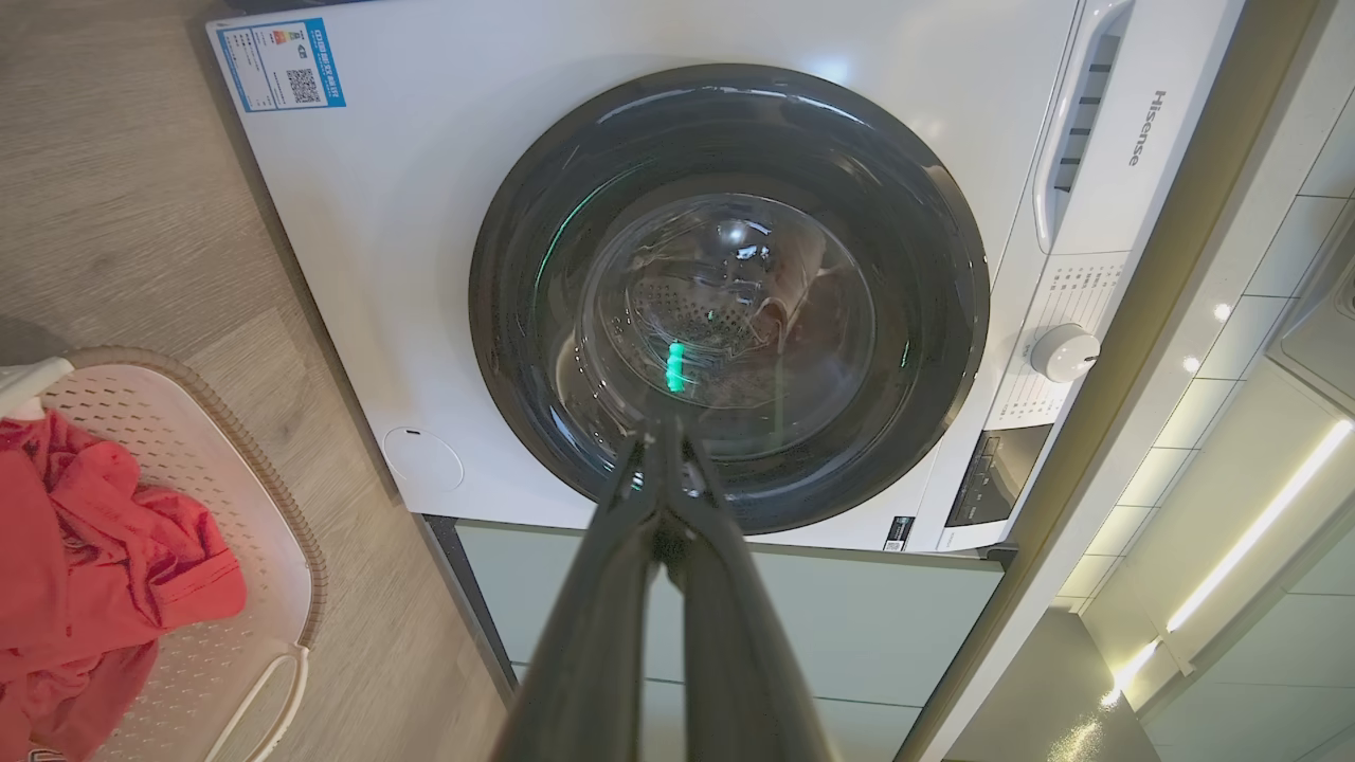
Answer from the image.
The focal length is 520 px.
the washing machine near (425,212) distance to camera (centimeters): 49.0
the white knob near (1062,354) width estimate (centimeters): 5.5
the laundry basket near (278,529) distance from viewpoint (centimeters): 41.1
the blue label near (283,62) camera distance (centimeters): 43.6
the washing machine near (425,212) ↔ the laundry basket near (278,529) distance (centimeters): 30.3
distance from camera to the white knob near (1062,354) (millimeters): 462
